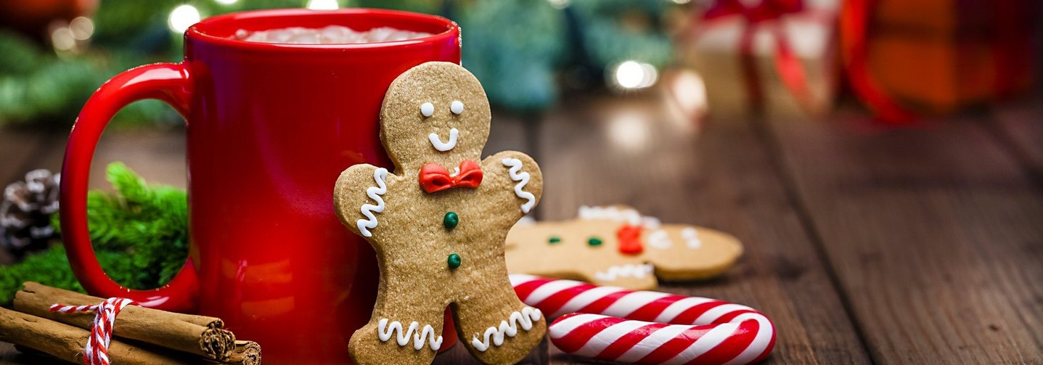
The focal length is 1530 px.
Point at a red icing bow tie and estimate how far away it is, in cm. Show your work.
Position in the image: (448, 181)
Endpoints: (420, 179), (481, 173)
Size in pixels = √((481 − 420)² + (179 − 173)²) = 61 px
Actual size ≈ 1.7 cm
Distance from the camera = focal length × actual size ÷ size in pixels = 1530 × 1.7 ÷ 61 = 42.6 cm
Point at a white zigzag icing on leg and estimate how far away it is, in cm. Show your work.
Position in the image: (508, 327)
Endpoints: (475, 346), (539, 310)
Size in pixels = √((539 − 475)² + (346 − 310)²) = 73 px
Actual size ≈ 2.1 cm
Distance from the camera = focal length × actual size ÷ size in pixels = 1530 × 2.1 ÷ 73 = 44.0 cm
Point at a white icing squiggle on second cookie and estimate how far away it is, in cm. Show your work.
Position in the image: (618, 216)
Endpoints: (579, 210), (658, 222)
Size in pixels = √((658 − 579)² + (222 − 210)²) = 80 px
Actual size ≈ 3.1 cm
Distance from the camera = focal length × actual size ÷ size in pixels = 1530 × 3.1 ÷ 80 = 59.3 cm
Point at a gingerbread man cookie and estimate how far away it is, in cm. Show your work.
Position in the image: (620, 249)
Endpoints: (507, 245), (740, 252)
Size in pixels = √((740 − 507)² + (252 − 245)²) = 233 px
Actual size ≈ 8.2 cm
Distance from the camera = focal length × actual size ÷ size in pixels = 1530 × 8.2 ÷ 233 = 53.8 cm
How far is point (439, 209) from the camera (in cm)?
43.2
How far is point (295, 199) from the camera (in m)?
0.427
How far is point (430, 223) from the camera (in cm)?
43.0
